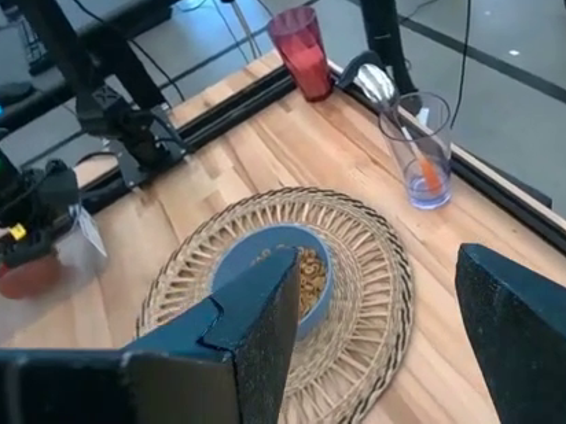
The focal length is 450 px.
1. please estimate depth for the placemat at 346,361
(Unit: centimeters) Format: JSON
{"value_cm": 50.8}
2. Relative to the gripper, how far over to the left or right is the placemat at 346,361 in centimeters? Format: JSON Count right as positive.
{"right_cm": -0.5}
